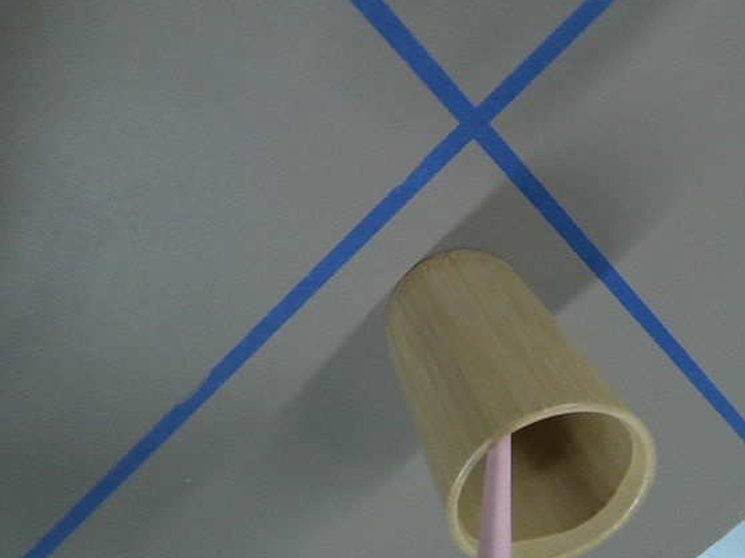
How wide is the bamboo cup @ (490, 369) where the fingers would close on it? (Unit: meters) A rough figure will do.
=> approx. 0.07 meters
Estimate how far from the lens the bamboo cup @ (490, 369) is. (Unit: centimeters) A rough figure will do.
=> approx. 23 centimeters
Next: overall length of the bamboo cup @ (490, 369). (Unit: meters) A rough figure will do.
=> approx. 0.14 meters
